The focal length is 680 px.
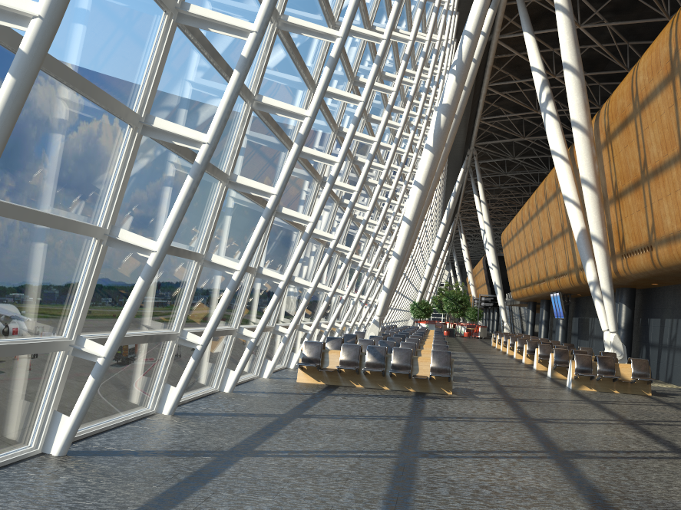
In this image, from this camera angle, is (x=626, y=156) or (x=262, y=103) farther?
(x=626, y=156)

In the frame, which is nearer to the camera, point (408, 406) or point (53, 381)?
point (53, 381)

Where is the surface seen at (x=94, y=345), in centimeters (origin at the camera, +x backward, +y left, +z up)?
(-653, 237, -88)

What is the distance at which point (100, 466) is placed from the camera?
20.1 ft

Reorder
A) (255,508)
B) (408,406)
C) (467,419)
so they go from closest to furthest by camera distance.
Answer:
1. (255,508)
2. (467,419)
3. (408,406)

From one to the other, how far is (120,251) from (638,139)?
14.0 metres

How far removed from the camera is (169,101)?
720 cm

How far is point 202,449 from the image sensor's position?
23.2 feet

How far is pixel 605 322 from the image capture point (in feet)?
71.1

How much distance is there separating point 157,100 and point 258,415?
4.66 m

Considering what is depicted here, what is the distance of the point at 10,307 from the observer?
556 centimetres

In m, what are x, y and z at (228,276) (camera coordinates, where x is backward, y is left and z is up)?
(-10.75, 1.77, -0.35)

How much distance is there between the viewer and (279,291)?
464 inches

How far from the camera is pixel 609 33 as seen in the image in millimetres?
37745

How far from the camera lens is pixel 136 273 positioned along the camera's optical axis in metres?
7.59

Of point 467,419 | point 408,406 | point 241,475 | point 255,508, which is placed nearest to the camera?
point 255,508

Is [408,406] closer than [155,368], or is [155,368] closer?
[155,368]

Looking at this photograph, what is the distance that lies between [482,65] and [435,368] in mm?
25144

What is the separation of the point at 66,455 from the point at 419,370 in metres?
8.60

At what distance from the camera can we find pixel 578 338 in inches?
1329

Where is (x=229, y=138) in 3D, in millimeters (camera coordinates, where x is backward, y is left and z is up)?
(-9087, 1458, 1519)

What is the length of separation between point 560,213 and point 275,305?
1885 cm

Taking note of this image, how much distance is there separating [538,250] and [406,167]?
1011cm
